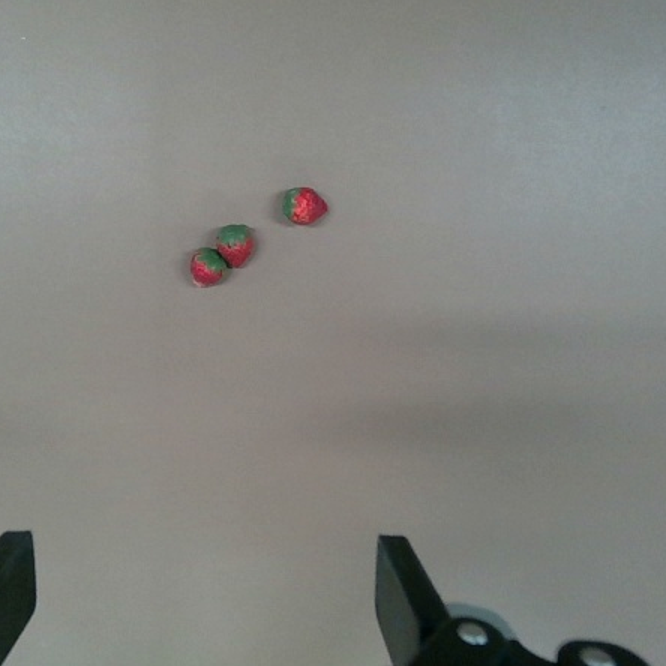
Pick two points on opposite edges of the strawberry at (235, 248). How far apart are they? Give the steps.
True size ~ 3.6 cm
Edge pixels: (235, 225), (235, 267)
Size in pixels = 267 - 225 = 42 px
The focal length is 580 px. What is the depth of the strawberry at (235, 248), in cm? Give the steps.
Depth = focal length * true size / size in pixels = 580 * 3.6 / 42 = 49.7 cm
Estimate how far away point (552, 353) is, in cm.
54.7
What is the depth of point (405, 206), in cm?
51.7
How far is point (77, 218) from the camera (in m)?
0.515
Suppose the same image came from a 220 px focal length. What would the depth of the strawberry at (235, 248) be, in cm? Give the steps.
Depth = focal length * true size / size in pixels = 220 * 3.6 / 42 = 18.9 cm
